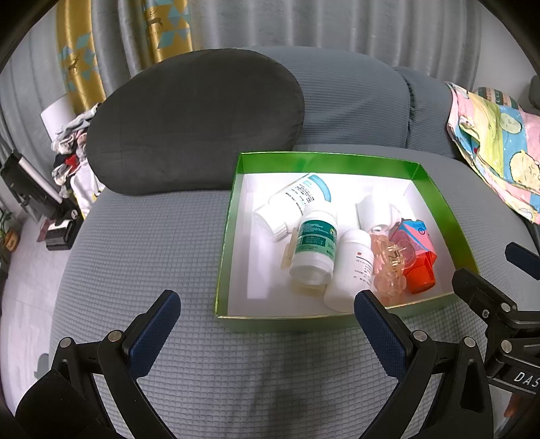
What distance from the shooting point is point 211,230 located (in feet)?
0.889

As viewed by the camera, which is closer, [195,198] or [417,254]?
[417,254]

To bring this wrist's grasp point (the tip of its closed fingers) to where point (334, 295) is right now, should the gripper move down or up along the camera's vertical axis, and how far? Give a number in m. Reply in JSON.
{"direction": "down", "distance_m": 0.025}

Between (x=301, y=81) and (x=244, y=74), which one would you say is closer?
(x=244, y=74)

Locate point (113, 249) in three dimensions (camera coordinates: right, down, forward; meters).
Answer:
(-0.236, 0.028, 0.253)

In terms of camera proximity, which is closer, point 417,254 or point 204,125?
point 417,254

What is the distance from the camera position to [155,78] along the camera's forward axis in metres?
0.268

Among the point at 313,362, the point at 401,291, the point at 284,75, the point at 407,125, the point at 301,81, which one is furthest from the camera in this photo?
the point at 407,125

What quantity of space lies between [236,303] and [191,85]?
13.23 inches

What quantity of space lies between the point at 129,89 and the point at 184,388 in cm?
47.7

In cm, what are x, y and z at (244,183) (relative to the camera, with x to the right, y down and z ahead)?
(-3.2, -6.4, 27.6)

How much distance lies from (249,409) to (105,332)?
7.70 inches

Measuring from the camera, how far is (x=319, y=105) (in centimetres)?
39.2

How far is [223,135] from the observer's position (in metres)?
0.267

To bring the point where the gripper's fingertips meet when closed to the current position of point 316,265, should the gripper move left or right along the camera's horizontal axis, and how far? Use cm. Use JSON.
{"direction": "right", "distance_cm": 4.0}

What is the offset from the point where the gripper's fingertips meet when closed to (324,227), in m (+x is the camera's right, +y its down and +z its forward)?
(0.052, -0.038, 0.059)

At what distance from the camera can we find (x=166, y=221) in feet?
0.928

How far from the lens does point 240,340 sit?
0.614 feet

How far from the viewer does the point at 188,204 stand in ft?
0.992

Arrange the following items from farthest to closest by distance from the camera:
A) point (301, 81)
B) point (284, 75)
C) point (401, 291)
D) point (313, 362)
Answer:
point (301, 81), point (284, 75), point (401, 291), point (313, 362)

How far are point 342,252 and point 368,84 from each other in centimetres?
43.3

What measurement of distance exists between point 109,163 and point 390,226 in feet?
1.433

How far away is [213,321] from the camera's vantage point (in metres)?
0.199

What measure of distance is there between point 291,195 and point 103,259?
11.45 inches

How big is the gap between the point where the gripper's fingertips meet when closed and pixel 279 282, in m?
0.097

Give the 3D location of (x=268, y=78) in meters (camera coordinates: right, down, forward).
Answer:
(0.000, -0.235, 0.259)

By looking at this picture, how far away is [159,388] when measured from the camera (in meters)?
0.149
